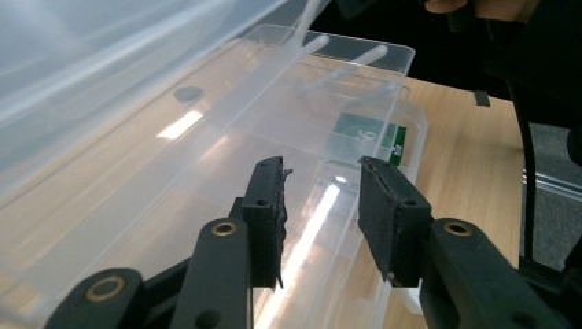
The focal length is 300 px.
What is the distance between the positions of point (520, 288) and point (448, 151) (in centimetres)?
40.6

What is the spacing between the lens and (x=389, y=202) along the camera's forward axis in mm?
78

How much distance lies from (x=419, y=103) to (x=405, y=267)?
477 mm

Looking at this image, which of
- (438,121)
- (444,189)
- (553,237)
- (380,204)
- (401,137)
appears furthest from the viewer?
(553,237)

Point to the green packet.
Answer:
(368, 135)

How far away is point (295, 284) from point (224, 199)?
131mm

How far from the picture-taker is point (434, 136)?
43.6 cm

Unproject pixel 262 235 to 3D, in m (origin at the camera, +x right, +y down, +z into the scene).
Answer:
(-0.007, 0.018, 0.075)

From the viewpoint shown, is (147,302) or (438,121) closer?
(147,302)

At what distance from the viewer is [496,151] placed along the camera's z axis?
1.349ft

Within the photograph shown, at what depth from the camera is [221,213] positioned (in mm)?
341

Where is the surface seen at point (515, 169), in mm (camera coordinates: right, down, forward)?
(296, 8, 387)

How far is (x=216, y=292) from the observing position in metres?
0.051

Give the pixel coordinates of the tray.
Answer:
[206,158]

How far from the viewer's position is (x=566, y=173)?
1.029m

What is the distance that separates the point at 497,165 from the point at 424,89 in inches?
7.58

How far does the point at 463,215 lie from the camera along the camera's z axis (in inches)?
13.28

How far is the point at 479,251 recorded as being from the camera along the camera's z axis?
0.060 meters

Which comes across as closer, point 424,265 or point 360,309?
point 424,265
